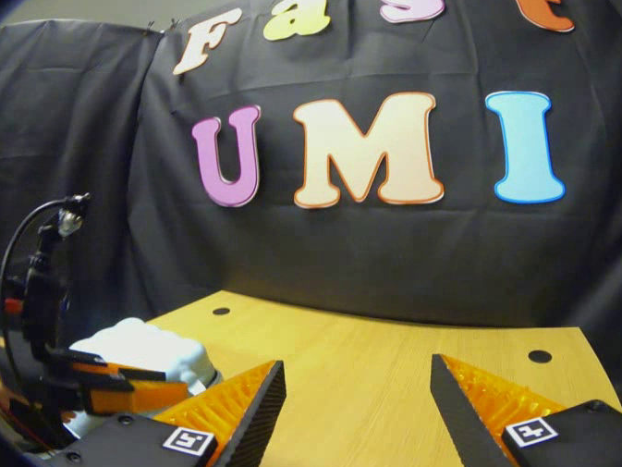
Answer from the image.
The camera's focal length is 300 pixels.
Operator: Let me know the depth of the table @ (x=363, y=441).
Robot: About 35.3 centimetres from the camera.
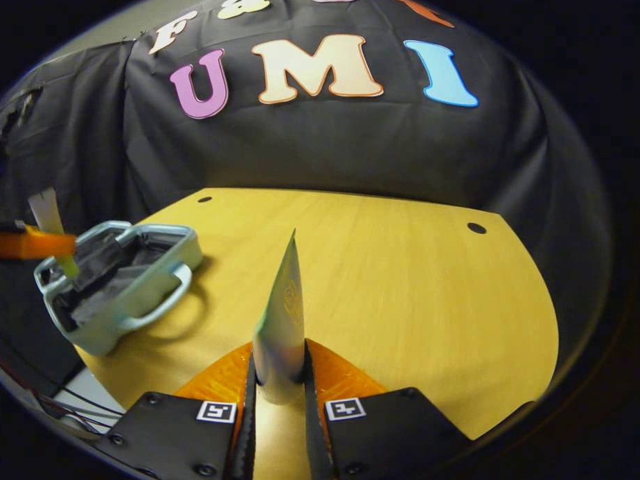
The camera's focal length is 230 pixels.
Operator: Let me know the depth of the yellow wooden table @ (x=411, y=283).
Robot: About 36.7 centimetres from the camera.
